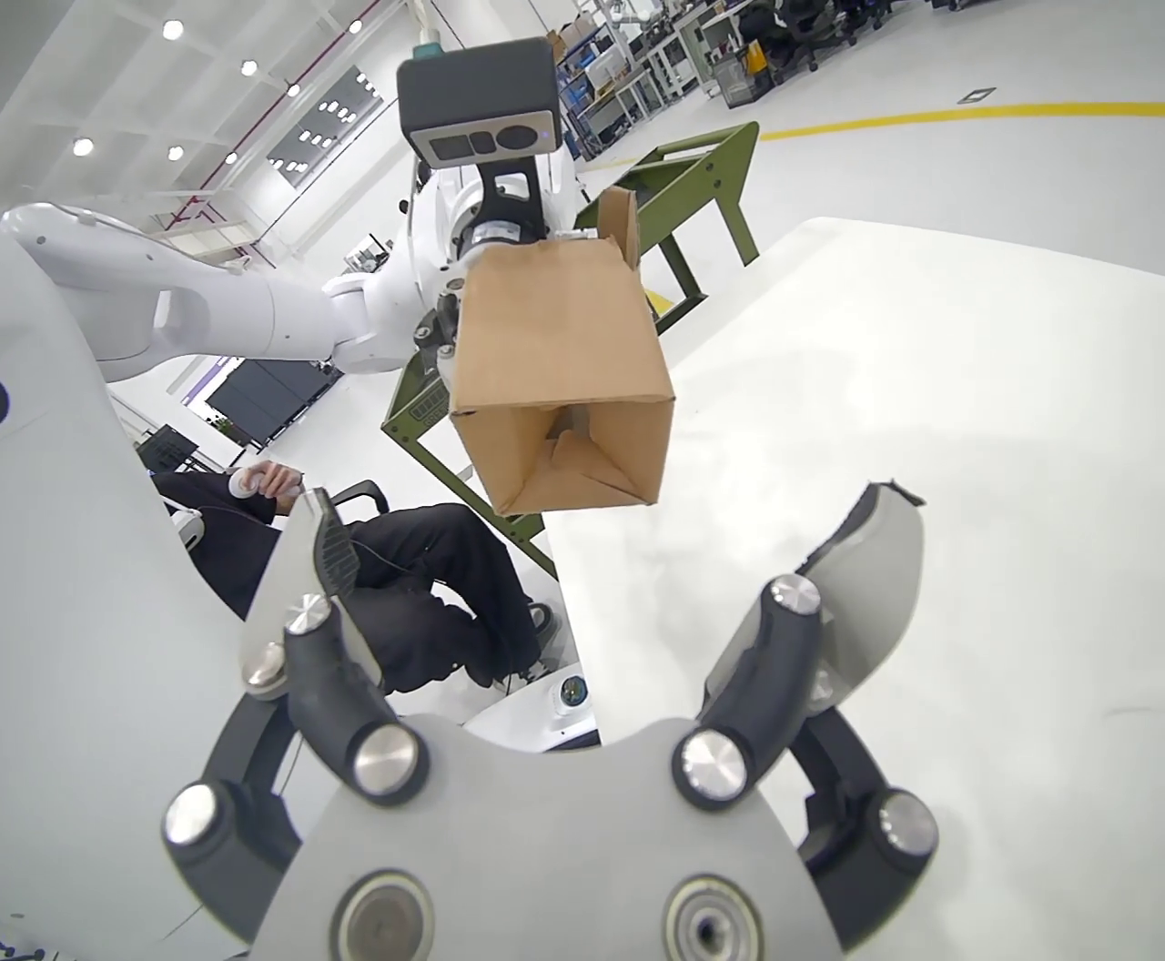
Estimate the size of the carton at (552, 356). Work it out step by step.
Physical size ≈ 13.4 cm
Endpoints: (530, 244), (583, 508)
Size in pixels = √((583 - 530)² + (508 - 244)²) = 269 px
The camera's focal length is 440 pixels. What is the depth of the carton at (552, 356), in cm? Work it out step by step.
Distance from the camera = focal length × physical size / size in pixels = 440 × 13.4 / 269 = 21.9 cm
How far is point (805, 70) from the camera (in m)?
3.39
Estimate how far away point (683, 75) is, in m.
4.65
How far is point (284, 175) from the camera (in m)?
5.63
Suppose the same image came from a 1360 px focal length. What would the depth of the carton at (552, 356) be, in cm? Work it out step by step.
Distance from the camera = focal length × physical size / size in pixels = 1360 × 13.4 / 269 = 67.7 cm
